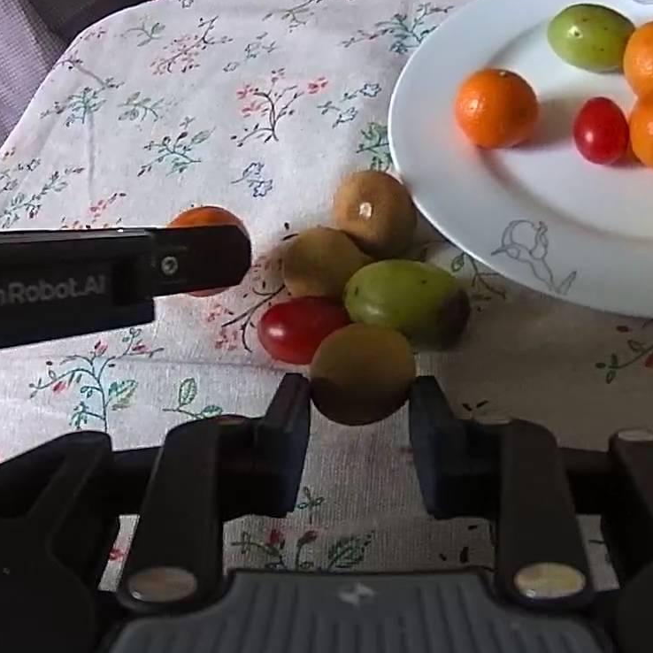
Because of the white plate at pixel x=572, y=229, which side of the frame is the risky lane, left or right?
=> right
A card covers exactly one half of the image, left or right. Which half must it be if the part of the white plate at pixel x=572, y=229 is hidden?
=> right
